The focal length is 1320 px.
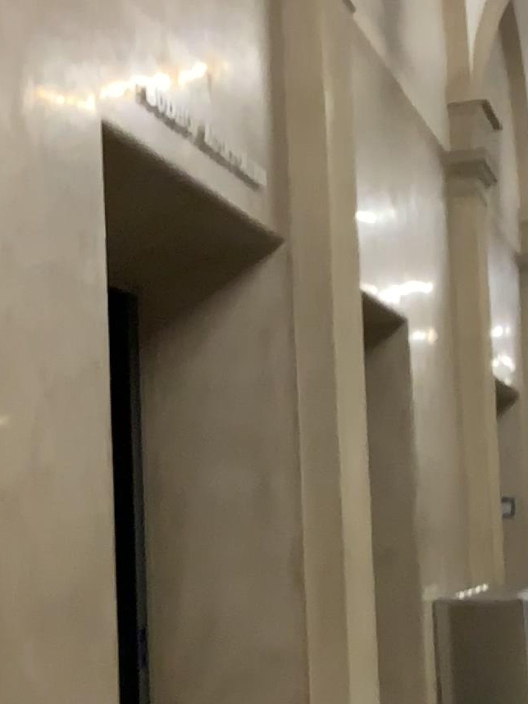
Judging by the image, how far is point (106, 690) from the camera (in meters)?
3.70

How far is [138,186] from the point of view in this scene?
4526 millimetres

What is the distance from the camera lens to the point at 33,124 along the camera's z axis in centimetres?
353

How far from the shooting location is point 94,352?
3779mm

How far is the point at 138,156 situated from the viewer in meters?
4.27

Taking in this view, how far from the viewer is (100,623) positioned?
3.69 meters
